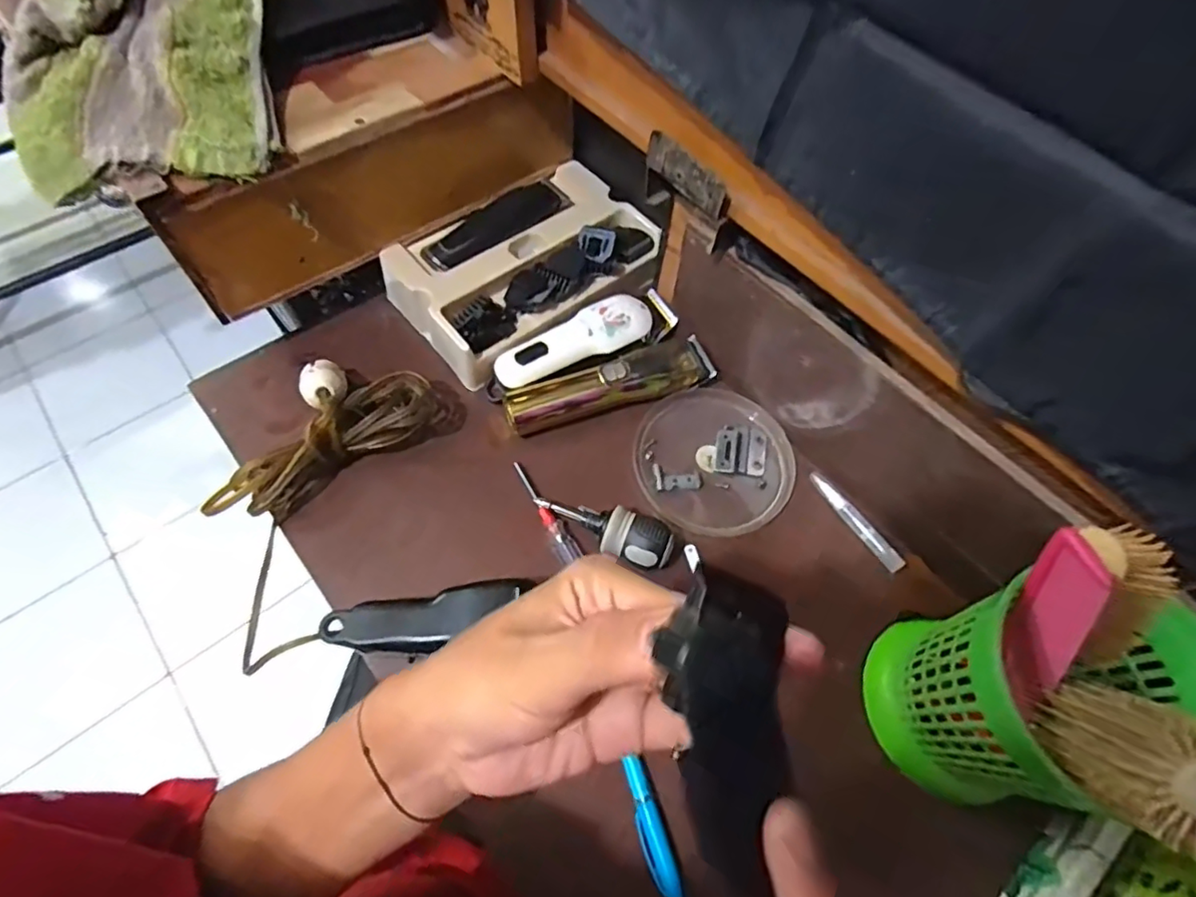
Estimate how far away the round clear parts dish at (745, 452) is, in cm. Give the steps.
Opposite edges: (632, 462), (796, 463)
True size ≈ 13.8 cm
Apparent size = √((796 - 632)² + (463 - 462)²) = 164 px
Focal length ≈ 580 px
Depth = focal length × true size / apparent size = 580 × 13.8 / 164 = 48.8 cm
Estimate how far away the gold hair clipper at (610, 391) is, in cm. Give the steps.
Opposite edges: (508, 420), (707, 354)
True size ≈ 18.1 cm
Apparent size = √((707 - 508)² + (420 - 354)²) = 210 px
Depth = focal length × true size / apparent size = 580 × 18.1 / 210 = 50.0 cm
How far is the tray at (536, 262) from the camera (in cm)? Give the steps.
Opposite edges: (417, 331), (609, 187)
True size ≈ 22.6 cm
Apparent size = √((609 - 417)² + (331 - 187)²) = 240 px
Depth = focal length × true size / apparent size = 580 × 22.6 / 240 = 54.6 cm
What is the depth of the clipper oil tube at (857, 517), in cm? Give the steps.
Opposite edges: (811, 472), (901, 570)
True size ≈ 10.7 cm
Apparent size = √((901 - 811)² + (570 - 472)²) = 133 px
Depth = focal length × true size / apparent size = 580 × 10.7 / 133 = 46.7 cm
